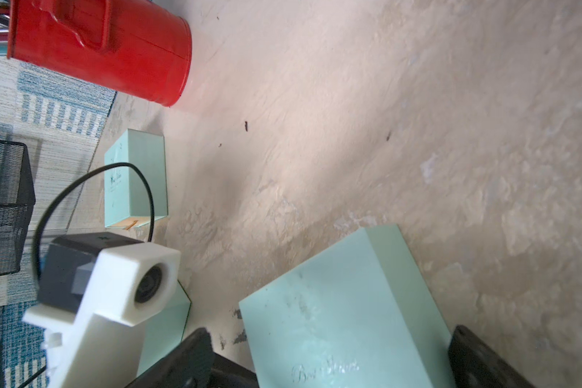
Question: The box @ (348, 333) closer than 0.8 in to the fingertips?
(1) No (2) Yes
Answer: (2)

